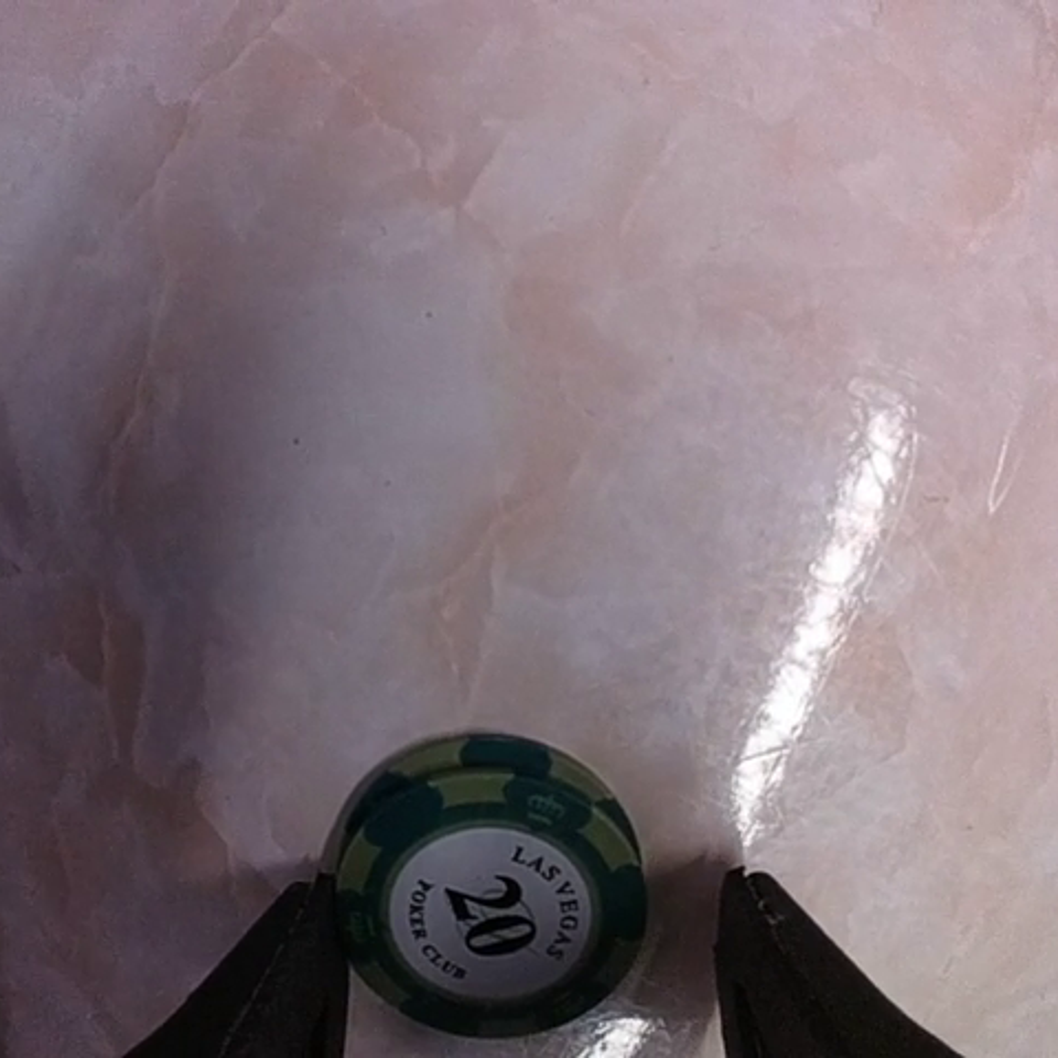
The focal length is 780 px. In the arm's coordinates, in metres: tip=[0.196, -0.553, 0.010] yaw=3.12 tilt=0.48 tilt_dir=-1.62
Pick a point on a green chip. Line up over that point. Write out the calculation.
Green chip: pixel (490, 893)
Going straight down, the gripper lands at: (530, 915)
Gap right in the image ≈ -0.005 m
Gap up in the image ≈ 0.007 m
Image right, in the arm's axes = (cos(yaw), sin(yaw)) = (cos(3.12), sin(3.12)) = (-1.000, 0.022)
Image up, in the arm's axes = (-sin(yaw), cos(yaw)) = (-0.022, -1.000)
Move = gap right × image right + gap up × image up = -0.005 × (-1.000, 0.022) + 0.007 × (-0.022, -1.000) = (0.005, -0.007) m
New position = tip + move = (0.196, -0.553) + (0.005, -0.007) = (0.201, -0.560) m
Length of the move = √(0.005² + (-0.007)²) = 0.009 m
Lined up before moving (within 0.02 m)? 0.009 < 0.02, so yes
